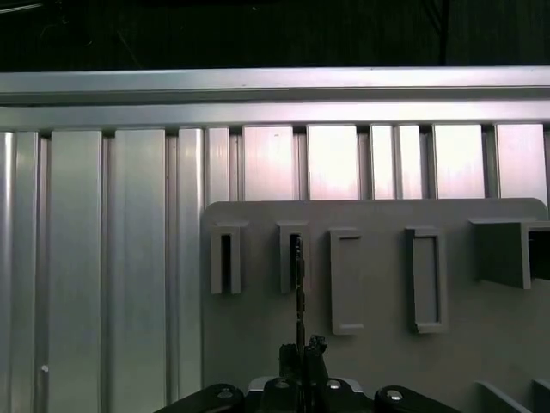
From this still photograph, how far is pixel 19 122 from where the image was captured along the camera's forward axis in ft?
0.672

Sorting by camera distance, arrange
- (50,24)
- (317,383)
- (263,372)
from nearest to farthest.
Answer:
(317,383)
(263,372)
(50,24)

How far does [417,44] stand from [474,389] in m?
1.039

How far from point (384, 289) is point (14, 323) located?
22.1cm

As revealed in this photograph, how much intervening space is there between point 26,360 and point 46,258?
0.200 ft

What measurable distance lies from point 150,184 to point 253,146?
0.067 m

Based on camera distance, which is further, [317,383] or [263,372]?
[263,372]

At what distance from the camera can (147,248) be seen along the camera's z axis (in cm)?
20.4

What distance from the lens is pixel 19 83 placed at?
0.205 metres

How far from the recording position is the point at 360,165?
211 mm

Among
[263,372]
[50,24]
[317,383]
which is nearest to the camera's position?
[317,383]

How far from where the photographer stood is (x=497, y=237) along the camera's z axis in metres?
0.182

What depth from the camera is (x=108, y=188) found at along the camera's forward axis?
20.6 cm

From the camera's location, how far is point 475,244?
20.1 cm

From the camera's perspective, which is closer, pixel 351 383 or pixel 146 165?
pixel 351 383

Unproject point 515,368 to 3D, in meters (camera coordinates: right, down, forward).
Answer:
(0.144, 0.094, 0.200)

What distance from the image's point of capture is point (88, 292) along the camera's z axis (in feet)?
0.663

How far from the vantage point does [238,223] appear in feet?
0.640

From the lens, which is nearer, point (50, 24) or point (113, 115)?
point (113, 115)

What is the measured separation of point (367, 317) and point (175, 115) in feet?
0.546

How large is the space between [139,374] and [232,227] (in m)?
0.108

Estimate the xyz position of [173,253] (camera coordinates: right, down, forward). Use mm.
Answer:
(-60, 25, 204)

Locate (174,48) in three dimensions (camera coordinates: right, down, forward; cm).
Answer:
(-28.7, -47.2, 98.5)
